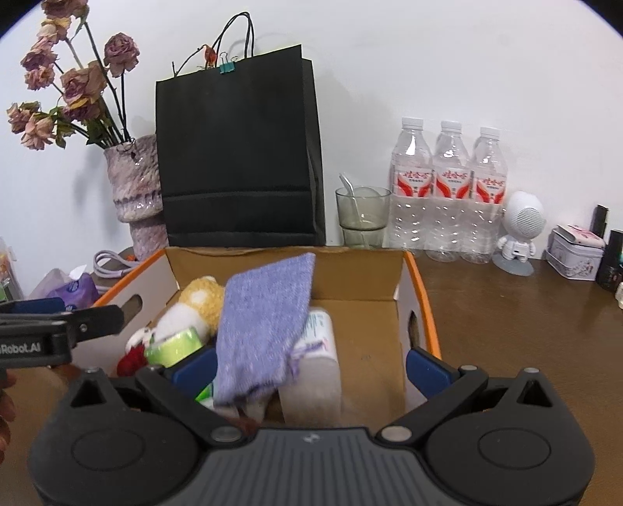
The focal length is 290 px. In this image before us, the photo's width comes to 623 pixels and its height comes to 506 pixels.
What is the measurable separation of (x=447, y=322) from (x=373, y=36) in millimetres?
440

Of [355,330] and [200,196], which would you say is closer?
[355,330]

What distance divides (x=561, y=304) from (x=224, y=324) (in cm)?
45.9

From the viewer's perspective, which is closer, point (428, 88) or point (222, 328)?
point (222, 328)

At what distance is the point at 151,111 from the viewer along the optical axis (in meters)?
0.453

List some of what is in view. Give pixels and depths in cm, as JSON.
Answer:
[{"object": "purple cloth", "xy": [264, 323], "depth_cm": 23.0}, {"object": "white bottle", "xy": [315, 350], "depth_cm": 19.8}, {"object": "brown tabletop", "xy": [506, 311], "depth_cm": 31.9}, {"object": "black paper bag", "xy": [237, 156], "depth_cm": 37.0}]

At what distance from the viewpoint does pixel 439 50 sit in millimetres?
315

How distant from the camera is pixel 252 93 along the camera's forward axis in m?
0.325

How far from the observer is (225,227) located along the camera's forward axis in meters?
0.427

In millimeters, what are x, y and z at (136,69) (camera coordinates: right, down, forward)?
(-372, -448, 403)

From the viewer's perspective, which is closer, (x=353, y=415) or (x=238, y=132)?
(x=353, y=415)

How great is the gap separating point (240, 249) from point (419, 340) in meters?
0.238

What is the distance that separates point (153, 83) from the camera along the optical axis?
42.0 centimetres

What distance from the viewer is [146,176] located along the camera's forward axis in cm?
42.2

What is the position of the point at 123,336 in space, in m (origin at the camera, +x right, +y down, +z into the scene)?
(-0.223, 0.066, 0.285)

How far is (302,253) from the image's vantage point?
340 millimetres

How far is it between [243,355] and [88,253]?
811 millimetres

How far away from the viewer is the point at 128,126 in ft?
1.564
